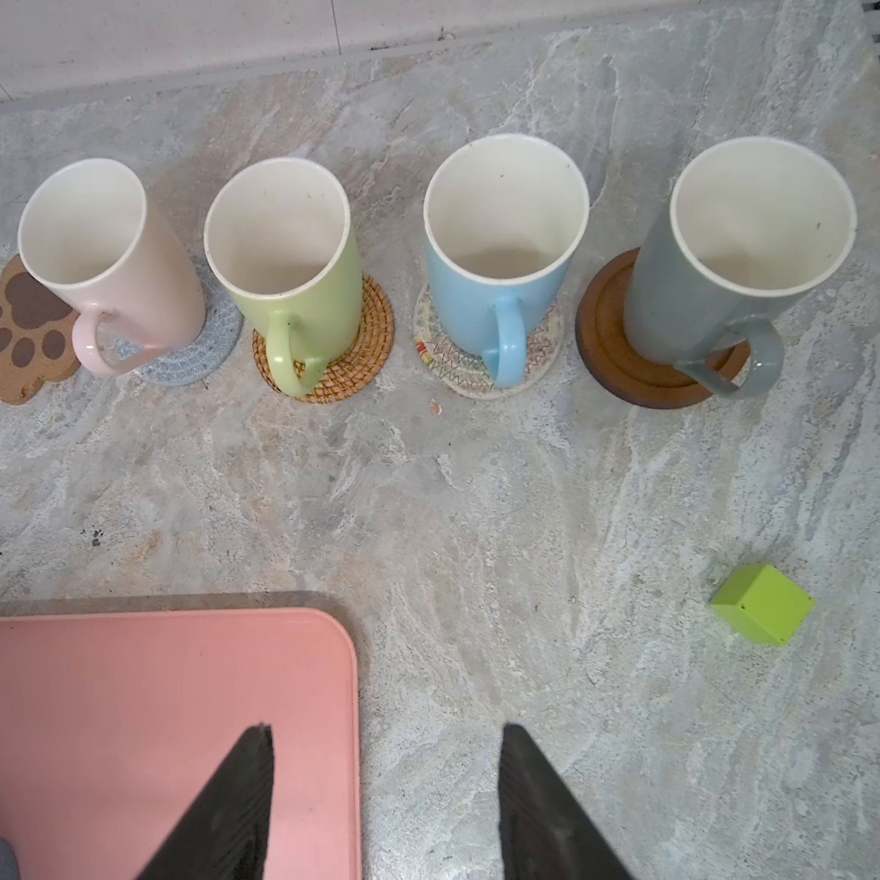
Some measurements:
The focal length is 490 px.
Q: how far away is the green cube from the camera in this shot
A: About 27.2 centimetres from the camera.
Q: How far left/right must the TCP travel to sit in line with the green cube?
A: Looks like 21.0 centimetres right.
